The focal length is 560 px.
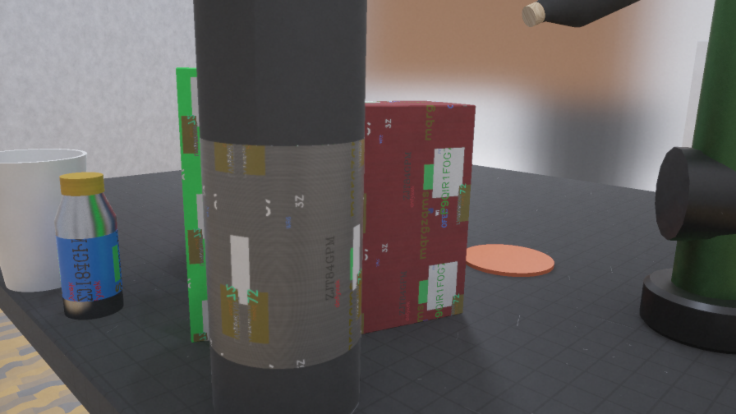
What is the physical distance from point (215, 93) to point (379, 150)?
0.15 m

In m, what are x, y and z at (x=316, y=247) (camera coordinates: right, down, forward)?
(-0.026, 0.020, 0.279)

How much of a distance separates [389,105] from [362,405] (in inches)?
7.72

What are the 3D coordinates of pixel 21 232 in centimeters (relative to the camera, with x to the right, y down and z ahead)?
(-28.7, 2.1, 46.4)

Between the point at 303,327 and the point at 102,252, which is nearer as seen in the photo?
the point at 303,327

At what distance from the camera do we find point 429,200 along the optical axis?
41.7cm

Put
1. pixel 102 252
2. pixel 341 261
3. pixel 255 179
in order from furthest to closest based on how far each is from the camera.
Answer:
pixel 102 252
pixel 341 261
pixel 255 179

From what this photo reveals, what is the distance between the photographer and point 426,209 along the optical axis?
0.42 metres

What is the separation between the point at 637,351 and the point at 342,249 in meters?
0.25

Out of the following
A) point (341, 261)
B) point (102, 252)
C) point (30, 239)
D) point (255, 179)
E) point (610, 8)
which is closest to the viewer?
point (255, 179)

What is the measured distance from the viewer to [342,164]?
0.28m

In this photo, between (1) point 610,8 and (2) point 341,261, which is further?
(1) point 610,8

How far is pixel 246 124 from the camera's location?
261 millimetres

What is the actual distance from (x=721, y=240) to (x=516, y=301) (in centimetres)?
16.1

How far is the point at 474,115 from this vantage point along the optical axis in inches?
16.51

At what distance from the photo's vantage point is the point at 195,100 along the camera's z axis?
1.188ft

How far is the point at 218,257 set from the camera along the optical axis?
0.940ft

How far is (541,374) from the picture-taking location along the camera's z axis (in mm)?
366

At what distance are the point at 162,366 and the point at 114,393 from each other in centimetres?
3.6

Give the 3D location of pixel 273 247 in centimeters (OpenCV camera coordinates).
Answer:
(-4.6, 2.0, 27.3)

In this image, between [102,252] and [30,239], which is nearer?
[102,252]

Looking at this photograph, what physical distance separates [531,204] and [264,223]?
66.2 centimetres

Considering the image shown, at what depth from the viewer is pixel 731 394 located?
13.66 inches
